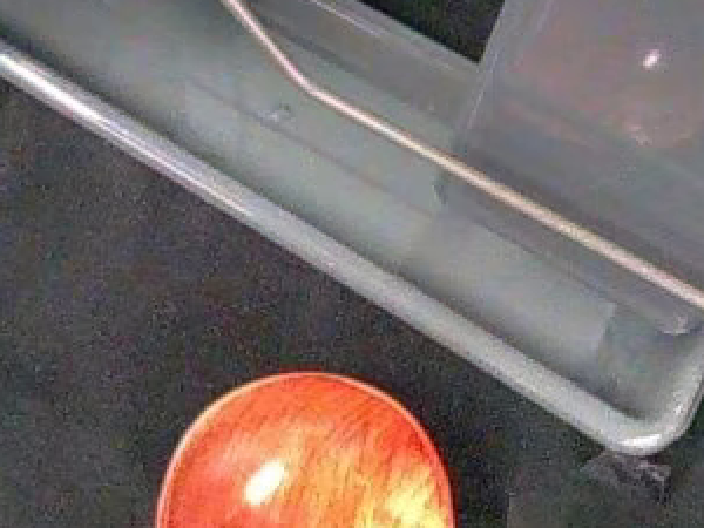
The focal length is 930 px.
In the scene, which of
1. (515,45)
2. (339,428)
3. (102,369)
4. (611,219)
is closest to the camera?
(515,45)

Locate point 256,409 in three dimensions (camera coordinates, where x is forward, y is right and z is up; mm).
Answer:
(197, -20, -30)

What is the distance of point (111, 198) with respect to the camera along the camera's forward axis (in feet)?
0.760

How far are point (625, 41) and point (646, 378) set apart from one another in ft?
0.370

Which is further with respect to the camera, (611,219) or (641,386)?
(641,386)

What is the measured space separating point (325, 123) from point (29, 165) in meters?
0.078

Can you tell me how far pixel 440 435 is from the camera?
0.744 ft

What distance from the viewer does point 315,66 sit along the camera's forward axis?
0.795 feet

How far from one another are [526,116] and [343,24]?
10.4cm

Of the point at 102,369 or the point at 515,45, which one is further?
the point at 102,369

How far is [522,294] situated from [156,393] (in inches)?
3.59

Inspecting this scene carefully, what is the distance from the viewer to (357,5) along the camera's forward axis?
24.4 centimetres

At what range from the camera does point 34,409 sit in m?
0.219

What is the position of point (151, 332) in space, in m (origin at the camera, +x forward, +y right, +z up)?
(0.225, -0.049, -0.017)

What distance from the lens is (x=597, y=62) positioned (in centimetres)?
13.0

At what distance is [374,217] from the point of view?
0.232 meters

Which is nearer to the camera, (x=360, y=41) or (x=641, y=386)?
(x=641, y=386)

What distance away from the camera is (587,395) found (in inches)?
8.40

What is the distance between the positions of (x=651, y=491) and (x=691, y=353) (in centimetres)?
3.4

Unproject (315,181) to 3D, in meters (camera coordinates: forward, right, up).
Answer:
(0.233, -0.009, 0.021)

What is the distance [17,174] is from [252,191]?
0.064m

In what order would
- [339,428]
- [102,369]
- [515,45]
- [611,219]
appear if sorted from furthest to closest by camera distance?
[102,369] > [339,428] > [611,219] > [515,45]

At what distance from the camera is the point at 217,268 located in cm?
22.9
